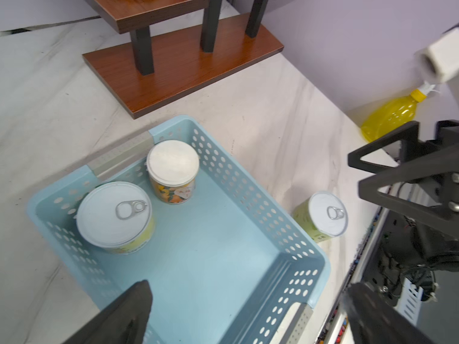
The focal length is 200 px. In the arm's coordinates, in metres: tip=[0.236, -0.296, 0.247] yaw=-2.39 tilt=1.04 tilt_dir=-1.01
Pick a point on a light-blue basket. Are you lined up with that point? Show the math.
Light-blue basket: pixel (229, 262)
Going straight down, the gripper lands at: (201, 303)
Offset right in the image ≈ 0.036 m
Offset up in the image ≈ 0.051 m
Image right, in the arm's axes = (cos(yaw), sin(yaw)) = (cos(-2.39), sin(-2.39)) = (-0.731, -0.683)
Image up, in the arm's axes = (-sin(yaw), cos(yaw)) = (0.683, -0.731)
Move = offset right × image right + offset up × image up = 0.036 × (-0.731, -0.683) + 0.051 × (0.683, -0.731) = (0.009, -0.062) m
Target = tip + move = (0.236, -0.296) + (0.009, -0.062) = (0.245, -0.358) m
Length of the move = √(0.009² + (-0.062)²) = 0.063 m
Lined up (within 0.02 m)? 0.063 ≥ 0.02, so no
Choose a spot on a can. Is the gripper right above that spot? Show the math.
Can: pixel (115, 223)
Going straight down, the gripper lands at: (201, 303)
Offset right in the image ≈ -0.113 m
Offset up in the image ≈ 0.074 m
Image right, in the arm's axes = (cos(yaw), sin(yaw)) = (cos(-2.39), sin(-2.39)) = (-0.731, -0.683)
Image up, in the arm's axes = (-sin(yaw), cos(yaw)) = (0.683, -0.731)
Move = offset right × image right + offset up × image up = -0.113 × (-0.731, -0.683) + 0.074 × (0.683, -0.731) = (0.133, 0.023) m
Target = tip + move = (0.236, -0.296) + (0.133, 0.023) = (0.369, -0.273) m
Length of the move = √(0.133² + 0.023²) = 0.135 m
Lined up (within 0.02 m)? 0.135 ≥ 0.02, so no
